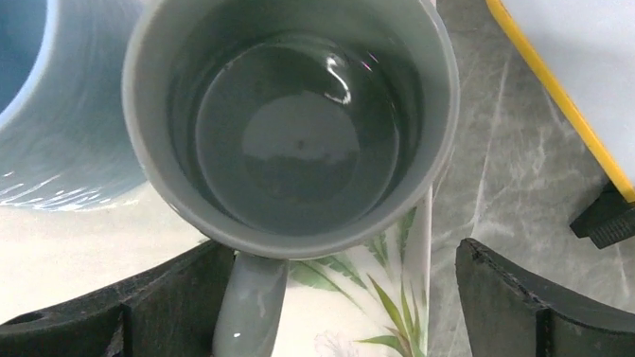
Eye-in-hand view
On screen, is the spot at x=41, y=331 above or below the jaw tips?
Below.
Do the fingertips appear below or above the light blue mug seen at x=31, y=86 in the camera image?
Below.
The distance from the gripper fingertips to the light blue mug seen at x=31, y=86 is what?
10.0 centimetres.
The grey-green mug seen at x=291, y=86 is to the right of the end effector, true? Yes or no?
No.
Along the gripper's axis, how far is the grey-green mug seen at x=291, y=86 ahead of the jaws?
3.5 centimetres.
